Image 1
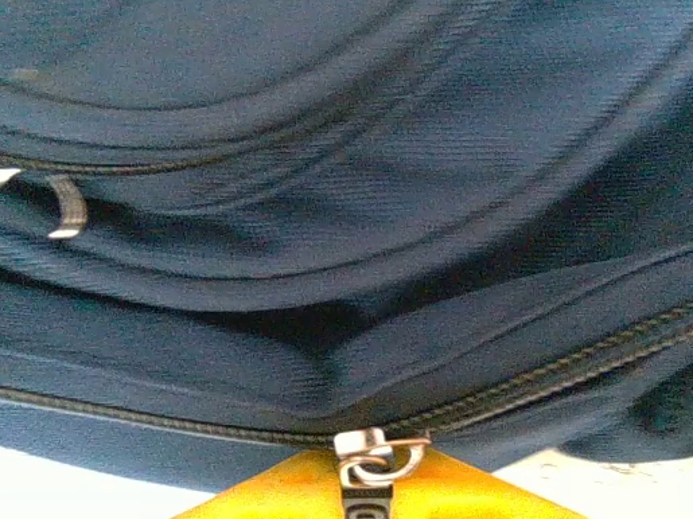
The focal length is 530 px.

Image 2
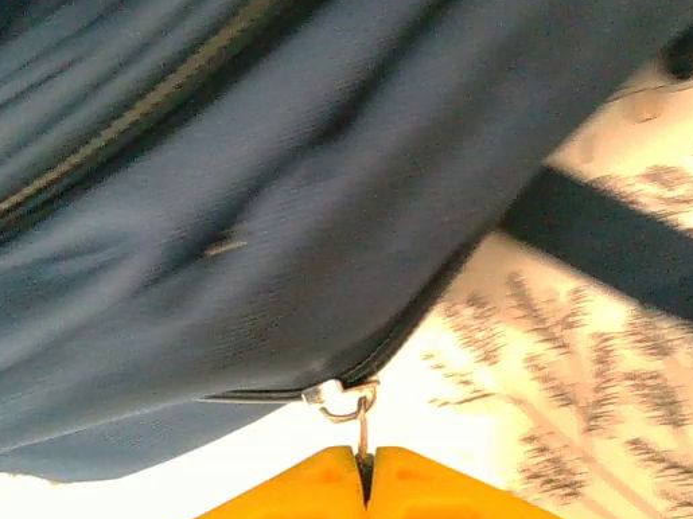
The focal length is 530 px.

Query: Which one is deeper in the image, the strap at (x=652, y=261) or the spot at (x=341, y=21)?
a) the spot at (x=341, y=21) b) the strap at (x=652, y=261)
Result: b
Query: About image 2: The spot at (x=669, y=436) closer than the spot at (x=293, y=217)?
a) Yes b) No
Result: b
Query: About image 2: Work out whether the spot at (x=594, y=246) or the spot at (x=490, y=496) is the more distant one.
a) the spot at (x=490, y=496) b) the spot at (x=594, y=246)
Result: b
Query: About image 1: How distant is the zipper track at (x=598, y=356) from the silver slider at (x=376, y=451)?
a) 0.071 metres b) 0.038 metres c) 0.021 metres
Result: b
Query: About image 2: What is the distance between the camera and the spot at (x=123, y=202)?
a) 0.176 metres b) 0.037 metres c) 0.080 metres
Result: c
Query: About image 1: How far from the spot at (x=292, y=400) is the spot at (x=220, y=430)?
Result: 0.015 metres
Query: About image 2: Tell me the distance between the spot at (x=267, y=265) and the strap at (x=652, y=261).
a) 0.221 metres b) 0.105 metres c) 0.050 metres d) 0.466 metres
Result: b
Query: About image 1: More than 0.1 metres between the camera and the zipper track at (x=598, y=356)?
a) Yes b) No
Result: b
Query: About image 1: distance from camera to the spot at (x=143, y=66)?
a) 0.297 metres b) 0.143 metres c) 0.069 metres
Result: c
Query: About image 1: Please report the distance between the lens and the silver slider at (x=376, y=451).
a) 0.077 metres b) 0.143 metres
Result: a
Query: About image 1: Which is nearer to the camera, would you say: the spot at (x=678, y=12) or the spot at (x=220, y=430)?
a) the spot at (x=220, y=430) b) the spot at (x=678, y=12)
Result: b
